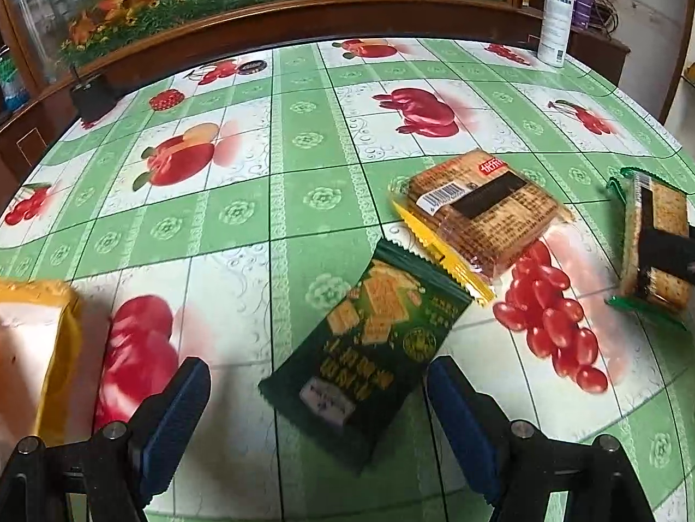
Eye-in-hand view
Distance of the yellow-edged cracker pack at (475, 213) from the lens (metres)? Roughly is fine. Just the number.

0.15

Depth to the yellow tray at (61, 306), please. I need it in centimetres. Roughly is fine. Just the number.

13

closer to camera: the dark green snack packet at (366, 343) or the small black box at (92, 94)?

dark green snack packet

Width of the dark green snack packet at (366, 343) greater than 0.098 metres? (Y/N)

N

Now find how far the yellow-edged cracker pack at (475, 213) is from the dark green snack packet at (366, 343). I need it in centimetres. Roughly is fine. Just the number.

8

